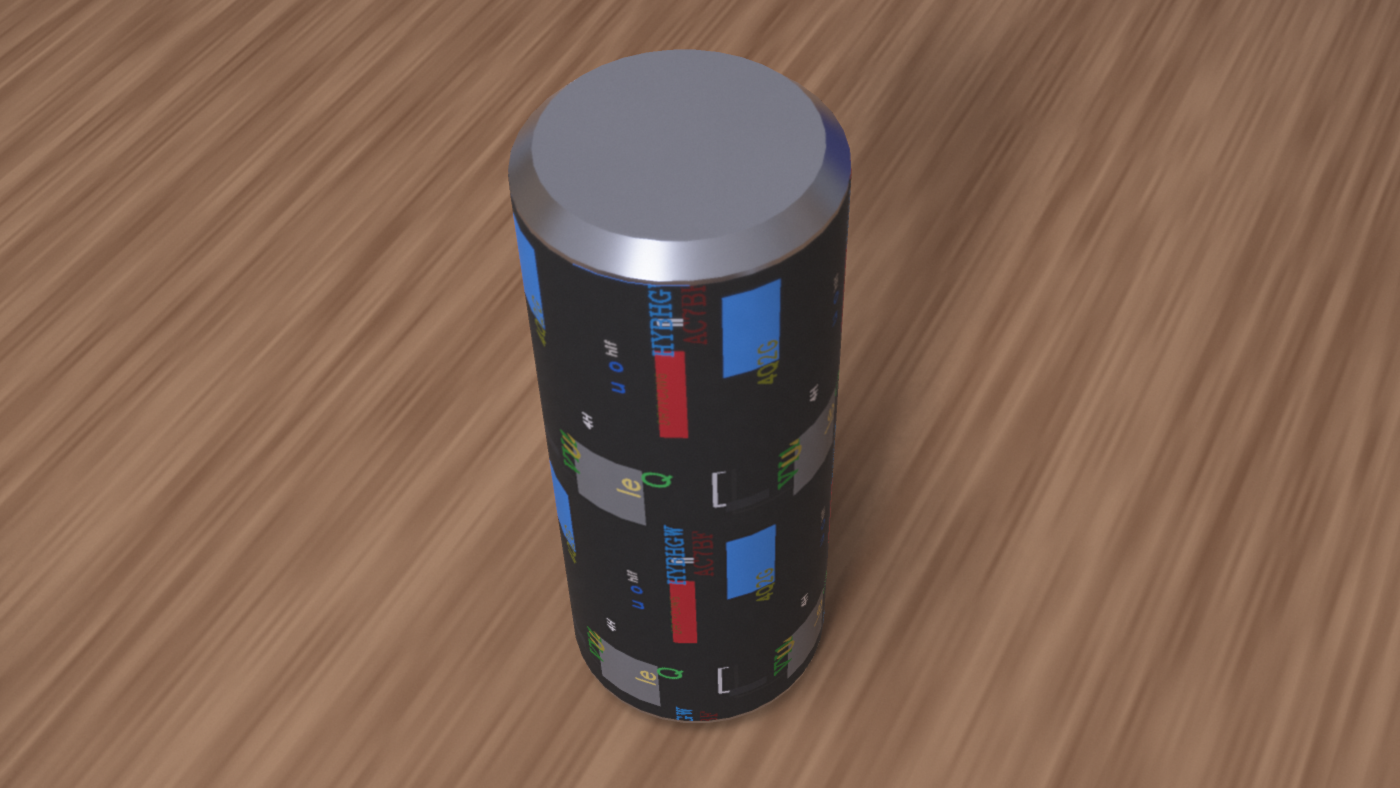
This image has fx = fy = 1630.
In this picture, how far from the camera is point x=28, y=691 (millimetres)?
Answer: 343 millimetres
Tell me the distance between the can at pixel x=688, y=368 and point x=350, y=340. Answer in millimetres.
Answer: 180 millimetres
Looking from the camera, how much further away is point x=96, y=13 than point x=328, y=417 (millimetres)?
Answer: 110 millimetres
